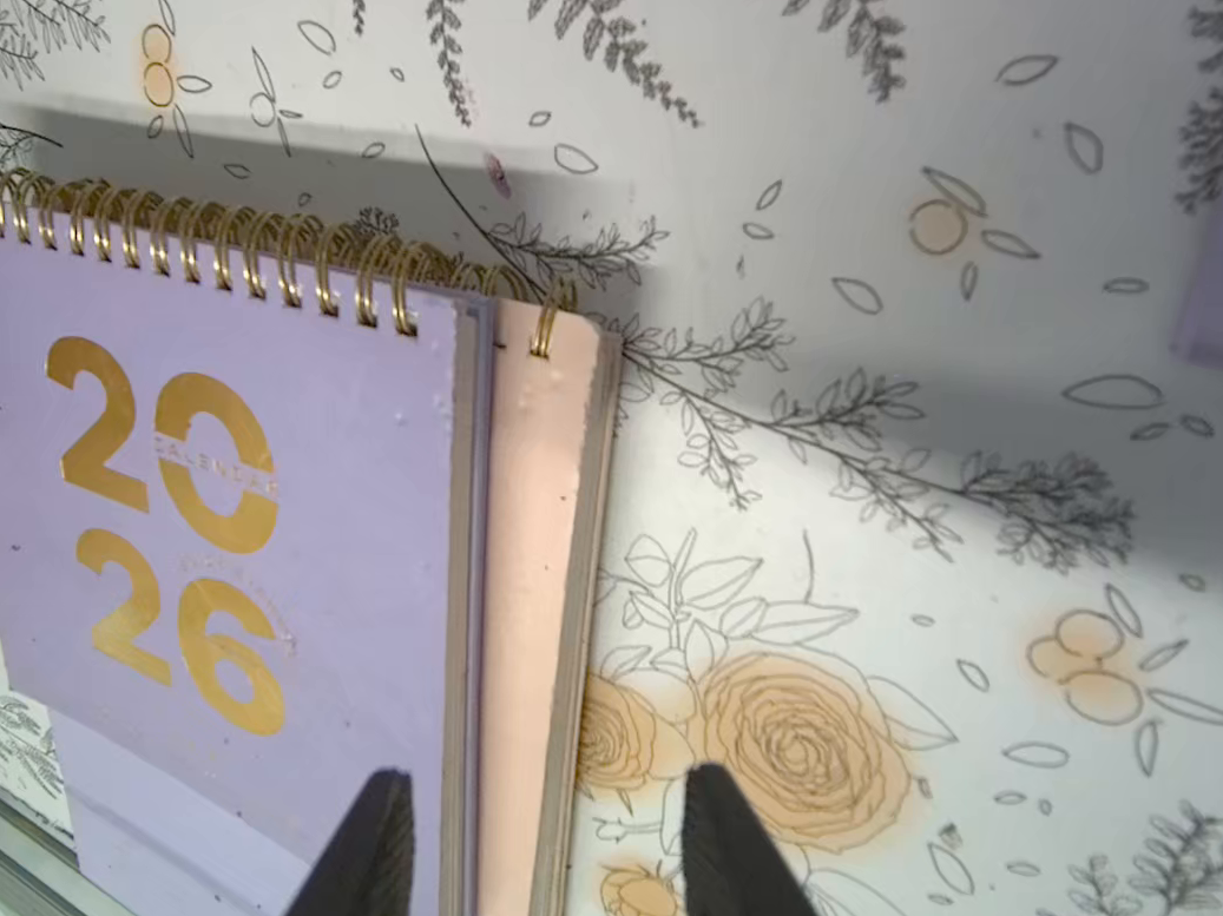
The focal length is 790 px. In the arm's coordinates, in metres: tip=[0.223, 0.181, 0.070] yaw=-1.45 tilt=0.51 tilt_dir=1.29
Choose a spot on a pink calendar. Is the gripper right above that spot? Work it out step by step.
Pink calendar: pixel (533, 628)
Where the gripper would land: (694, 568)
Error right in the picture ~ -0.026 m
Error up in the picture ~ -0.011 m
Picture right, in the arm's axes = (cos(yaw), sin(yaw)) = (cos(-1.45), sin(-1.45)) = (0.121, -0.993)
Picture up, in the arm's axes = (-sin(yaw), cos(yaw)) = (0.993, 0.121)
Move = error right * picture right + error up * picture up = -0.026 * (0.121, -0.993) + (-0.011) * (0.993, 0.121) = (-0.014, 0.024) m
Goal = tip + move = (0.223, 0.181) + (-0.014, 0.024) = (0.209, 0.205) m
Length of the move = sqrt((-0.014)**2 + 0.024**2) = 0.028 m
Lined up (within 0.02 m)? 0.028 >= 0.02, so no
